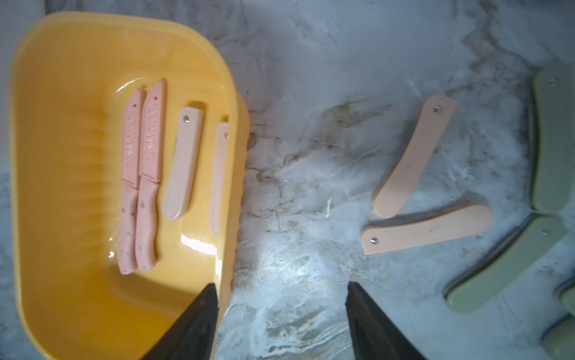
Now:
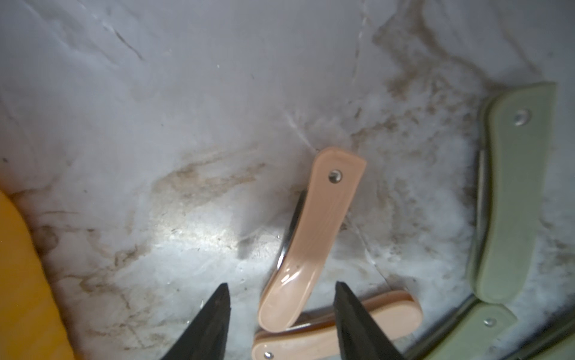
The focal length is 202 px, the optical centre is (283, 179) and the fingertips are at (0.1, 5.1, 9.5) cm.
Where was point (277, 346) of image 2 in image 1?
[382, 232]
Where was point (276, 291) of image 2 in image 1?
[387, 188]
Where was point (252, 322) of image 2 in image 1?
[361, 219]
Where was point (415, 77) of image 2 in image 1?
[485, 61]
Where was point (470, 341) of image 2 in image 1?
[531, 248]
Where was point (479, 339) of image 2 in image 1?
[538, 246]
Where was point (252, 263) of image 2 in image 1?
[370, 171]
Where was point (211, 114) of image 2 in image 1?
[365, 74]
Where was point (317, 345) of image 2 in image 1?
[413, 233]
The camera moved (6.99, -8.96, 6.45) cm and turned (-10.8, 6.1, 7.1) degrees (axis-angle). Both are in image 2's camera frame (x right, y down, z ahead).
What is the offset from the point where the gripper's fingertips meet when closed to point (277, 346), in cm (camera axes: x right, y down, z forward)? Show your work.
Match in image 1: (382, 232)
Lens distortion: small
With the camera's turn undone = (382, 232) rotated by (10.8, -6.1, -7.1) degrees = (358, 181)
Parallax in y = 181 - 346 = -165 px
Pixels from centre = 181 - 179 = 2 px
Depth = (focal length * move down - pixels from centre * move ahead) / parallax = (202 * (-8.96) - 2 * 6.45) / (-165) = (-1809.92 - 12.9) / (-165) = -1822.82 / (-165) = 11.0 cm
Right of the camera: about -0.3 cm
Down from the camera: about 8.5 cm
Offset = (right, down, depth) - fingertips = (-0.3, 8.5, 11.0) - (0.1, 5.1, 9.5) = (-0.4, 3.4, 1.5) cm
Between the fingers? no
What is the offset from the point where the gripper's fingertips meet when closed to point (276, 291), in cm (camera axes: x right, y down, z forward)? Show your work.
Match in image 1: (387, 188)
Lens distortion: small
With the camera's turn undone = (387, 188) rotated by (10.8, -6.1, -7.1) degrees = (360, 139)
Parallax in y = 139 - 291 = -152 px
Pixels from centre = 139 - 179 = -40 px
Depth = (focal length * move down - pixels from centre * move ahead) / parallax = (202 * (-8.96) - (-40) * 6.45) / (-152) = (-1809.92 - (-258)) / (-152) = -1551.92 / (-152) = 10.2 cm
Right of the camera: about -0.4 cm
Down from the camera: about 5.3 cm
Offset = (right, down, depth) - fingertips = (-0.4, 5.3, 10.2) - (0.1, 5.1, 9.5) = (-0.5, 0.2, 0.7) cm
Between the fingers? yes
